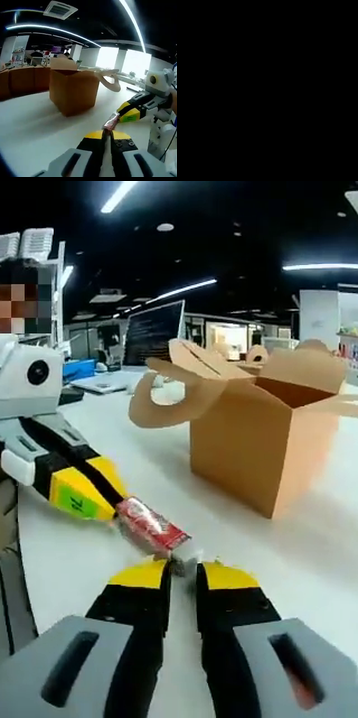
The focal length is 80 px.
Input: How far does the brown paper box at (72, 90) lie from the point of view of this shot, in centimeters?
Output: 13.9
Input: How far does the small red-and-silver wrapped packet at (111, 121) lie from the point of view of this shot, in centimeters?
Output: 13.7
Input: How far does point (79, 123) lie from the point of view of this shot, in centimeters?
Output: 13.8
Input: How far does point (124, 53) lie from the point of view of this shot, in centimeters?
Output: 392.4
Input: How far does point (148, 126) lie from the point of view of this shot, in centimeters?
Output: 13.5
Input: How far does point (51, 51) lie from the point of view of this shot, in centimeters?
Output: 280.5
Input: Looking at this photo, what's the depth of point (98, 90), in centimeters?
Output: 36.9
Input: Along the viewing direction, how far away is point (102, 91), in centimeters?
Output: 35.9
